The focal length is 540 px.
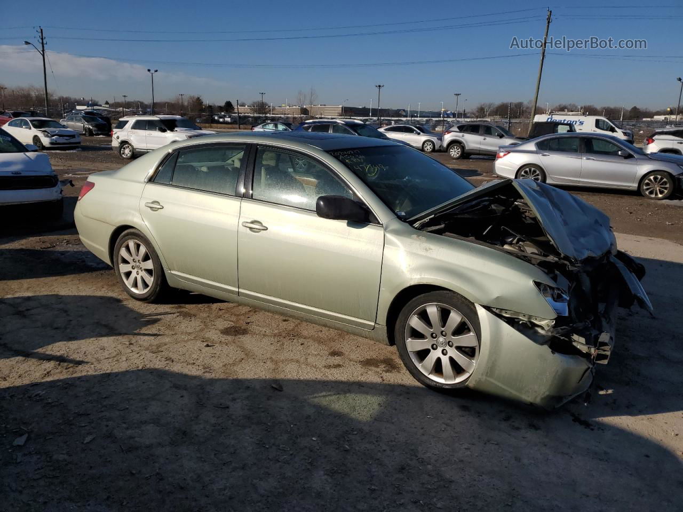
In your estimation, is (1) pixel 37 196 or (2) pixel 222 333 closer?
(2) pixel 222 333

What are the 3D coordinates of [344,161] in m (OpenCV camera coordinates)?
(0.02, -0.74, 4.24)

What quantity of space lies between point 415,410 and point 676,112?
2867 inches

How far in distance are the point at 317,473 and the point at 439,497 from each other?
64 cm

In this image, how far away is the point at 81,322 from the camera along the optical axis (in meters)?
4.82

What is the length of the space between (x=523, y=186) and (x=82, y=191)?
4490 mm

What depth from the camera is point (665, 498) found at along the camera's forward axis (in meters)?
2.68

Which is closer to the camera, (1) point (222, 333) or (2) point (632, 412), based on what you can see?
(2) point (632, 412)

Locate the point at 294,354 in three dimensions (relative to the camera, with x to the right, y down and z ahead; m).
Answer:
(-0.37, 0.78, 4.23)

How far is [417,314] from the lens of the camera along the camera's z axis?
3.66 meters

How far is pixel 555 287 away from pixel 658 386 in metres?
1.26

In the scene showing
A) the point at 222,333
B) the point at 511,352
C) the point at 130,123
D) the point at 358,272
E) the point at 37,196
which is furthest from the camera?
the point at 130,123

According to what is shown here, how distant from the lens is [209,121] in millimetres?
55094

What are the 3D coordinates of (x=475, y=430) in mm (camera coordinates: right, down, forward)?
(811, 1058, 3258)

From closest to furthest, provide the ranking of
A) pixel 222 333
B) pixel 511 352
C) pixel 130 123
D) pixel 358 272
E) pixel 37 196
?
1. pixel 511 352
2. pixel 358 272
3. pixel 222 333
4. pixel 37 196
5. pixel 130 123

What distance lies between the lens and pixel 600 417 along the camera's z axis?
11.2 feet

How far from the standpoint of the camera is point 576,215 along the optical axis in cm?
429

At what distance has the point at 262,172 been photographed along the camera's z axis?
14.7 ft

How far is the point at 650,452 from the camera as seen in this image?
121 inches

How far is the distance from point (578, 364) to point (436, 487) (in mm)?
1149

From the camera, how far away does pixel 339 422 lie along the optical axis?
331cm

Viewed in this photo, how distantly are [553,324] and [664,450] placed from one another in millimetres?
925

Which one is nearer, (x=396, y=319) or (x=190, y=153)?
(x=396, y=319)
